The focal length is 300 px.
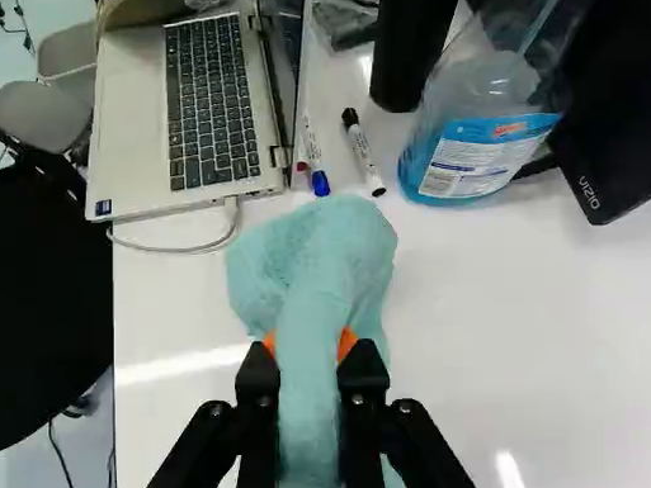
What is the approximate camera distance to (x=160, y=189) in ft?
1.118

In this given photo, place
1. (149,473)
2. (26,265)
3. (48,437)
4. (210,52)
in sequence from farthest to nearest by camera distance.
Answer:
(48,437)
(26,265)
(210,52)
(149,473)

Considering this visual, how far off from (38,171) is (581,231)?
94.2cm

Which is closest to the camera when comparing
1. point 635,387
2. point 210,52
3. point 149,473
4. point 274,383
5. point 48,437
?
point 274,383

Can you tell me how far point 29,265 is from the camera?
0.537 metres

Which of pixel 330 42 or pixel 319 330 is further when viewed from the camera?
pixel 330 42

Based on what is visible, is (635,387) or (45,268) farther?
(45,268)

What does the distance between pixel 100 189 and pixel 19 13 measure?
8.109 ft

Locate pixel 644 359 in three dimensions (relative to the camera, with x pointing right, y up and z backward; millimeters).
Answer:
(296, -107, -276)

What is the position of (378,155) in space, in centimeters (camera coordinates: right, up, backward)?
(6.2, 10.2, -37.6)

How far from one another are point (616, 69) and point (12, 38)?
264.6 centimetres

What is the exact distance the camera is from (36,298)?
514 mm

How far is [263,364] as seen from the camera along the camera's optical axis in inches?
4.45

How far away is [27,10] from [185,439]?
2.771 m

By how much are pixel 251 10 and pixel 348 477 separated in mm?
563

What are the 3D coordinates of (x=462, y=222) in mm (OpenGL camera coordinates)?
(146, 21, -337)

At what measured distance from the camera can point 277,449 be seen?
0.100 m

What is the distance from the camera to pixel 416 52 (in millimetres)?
342

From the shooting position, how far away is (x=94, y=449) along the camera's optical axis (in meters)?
0.866

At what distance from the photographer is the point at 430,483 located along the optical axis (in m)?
0.091

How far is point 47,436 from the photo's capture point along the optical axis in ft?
2.895

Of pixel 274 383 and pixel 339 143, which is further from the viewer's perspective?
pixel 339 143

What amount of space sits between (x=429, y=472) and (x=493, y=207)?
0.314 metres
